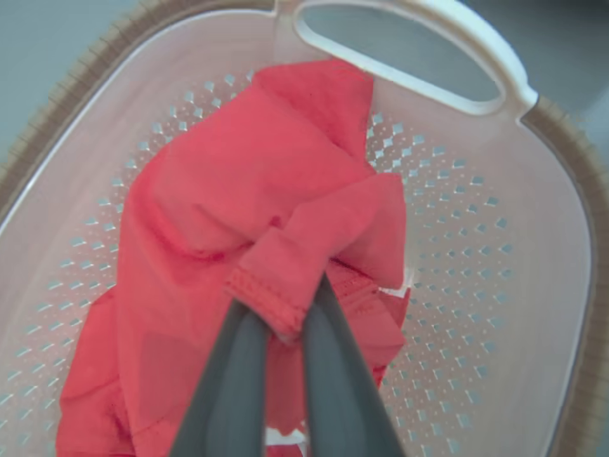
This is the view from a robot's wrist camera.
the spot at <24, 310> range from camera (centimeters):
15.6
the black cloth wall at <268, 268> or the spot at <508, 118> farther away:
Not in view
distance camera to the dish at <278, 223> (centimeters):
No dish in view
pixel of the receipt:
Not found
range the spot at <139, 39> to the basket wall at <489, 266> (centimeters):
20.1
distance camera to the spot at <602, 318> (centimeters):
10.6
